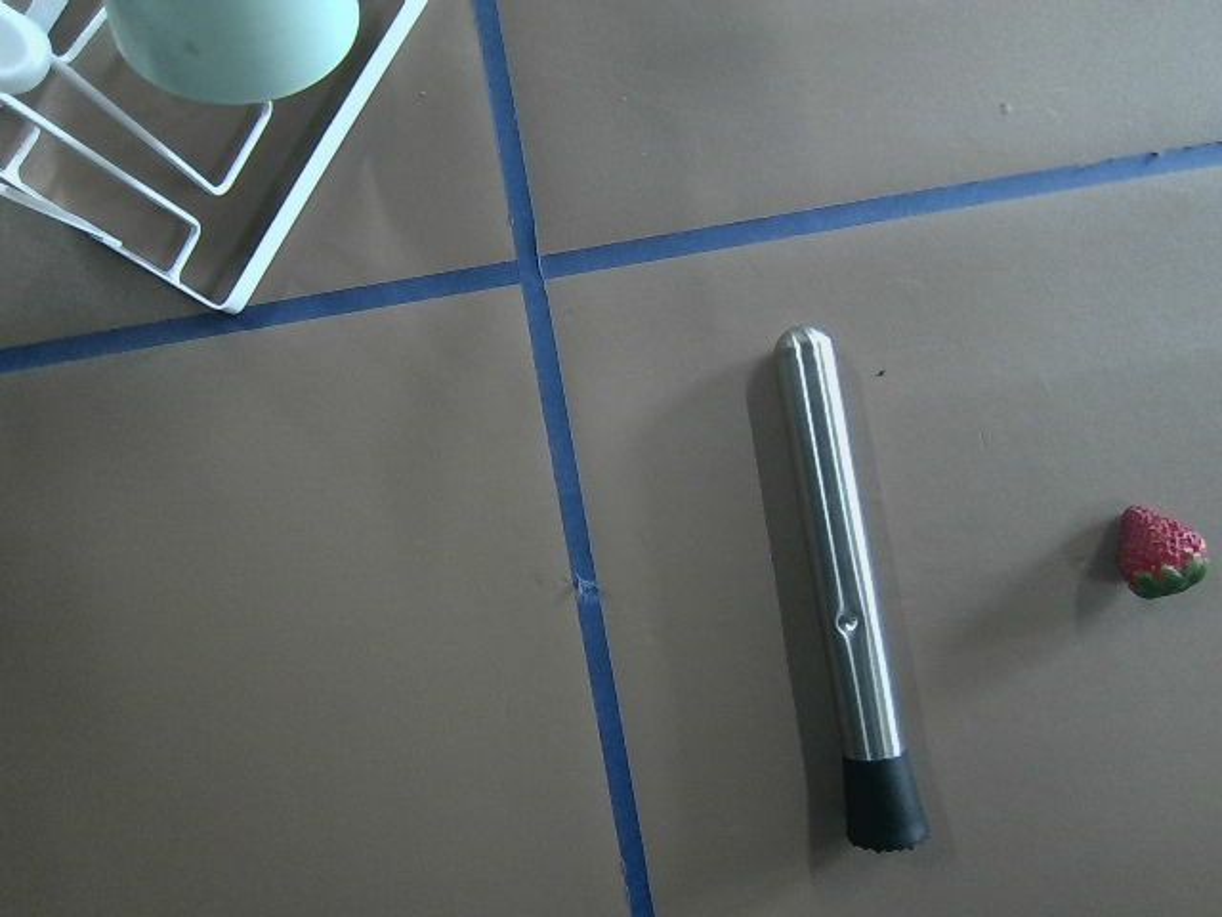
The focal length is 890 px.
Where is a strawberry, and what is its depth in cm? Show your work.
Location: (1165, 554)
Endpoints: (1158, 596), (1168, 518)
Apparent size = √((1168 − 1158)² + (596 − 518)²) = 79 px
Physical size ≈ 3.1 cm
Distance = focal length × physical size ÷ apparent size = 890 × 3.1 ÷ 79 = 34.9 cm
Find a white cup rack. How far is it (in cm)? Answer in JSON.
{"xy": [27, 58], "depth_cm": 20.8}
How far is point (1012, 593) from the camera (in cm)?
36.9
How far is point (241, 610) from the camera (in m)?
0.365
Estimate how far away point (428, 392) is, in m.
0.366
